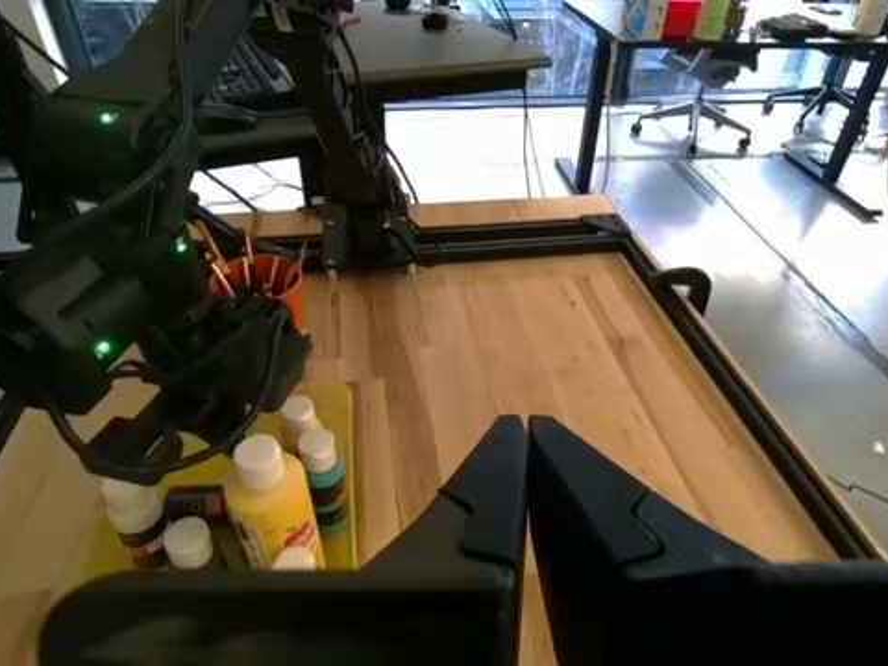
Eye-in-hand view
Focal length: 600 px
Tell me how far into the scene the large yellow bottle seen at (269,500) sits, measured from the camera. Measure in millimeters. Number only.
362
What's the distance between the large yellow bottle seen at (269,500) and the yellow tray seen at (104,554) (millimeters)? Number only.
222
Which is the more faraway one, the white cap seen at (256,454) or the yellow tray seen at (104,554)?
yellow tray
Can the hand, opened 67 millimeters, get around the white cap seen at (256,454)?
Yep
